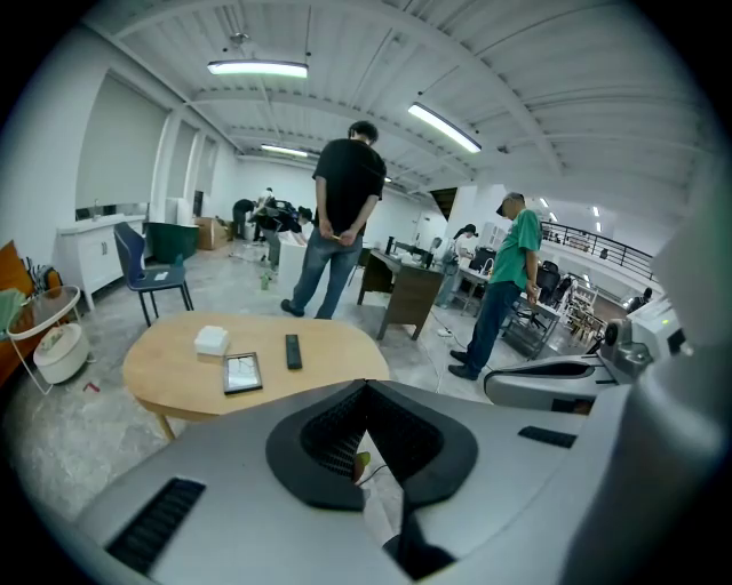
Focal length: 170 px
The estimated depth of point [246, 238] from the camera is 4067 millimetres.
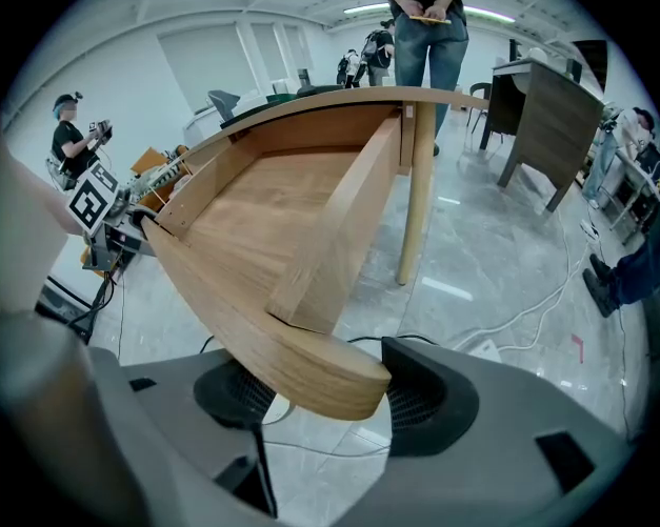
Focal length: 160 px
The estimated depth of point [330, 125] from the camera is 219 millimetres.
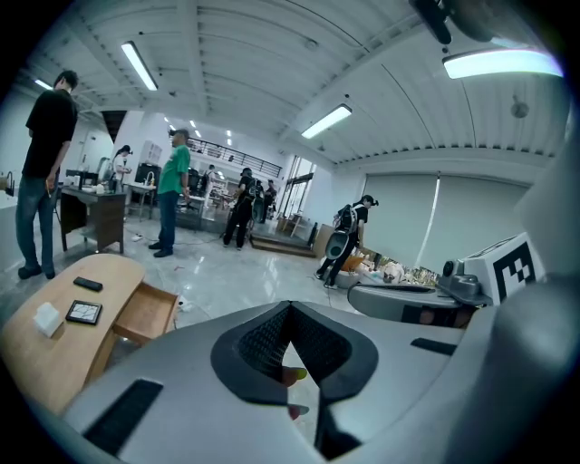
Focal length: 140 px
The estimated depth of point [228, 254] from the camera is 2306 millimetres.
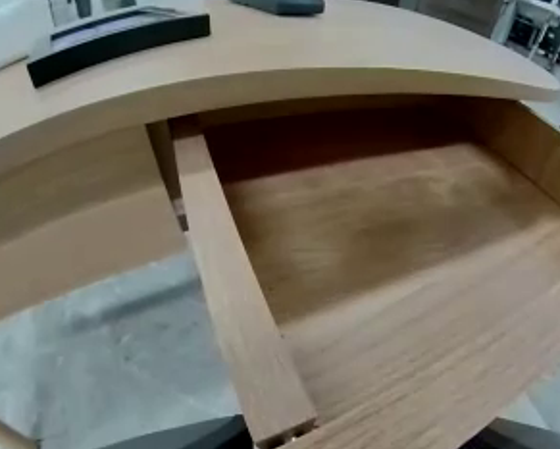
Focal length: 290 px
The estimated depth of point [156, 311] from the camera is 542 millimetres.
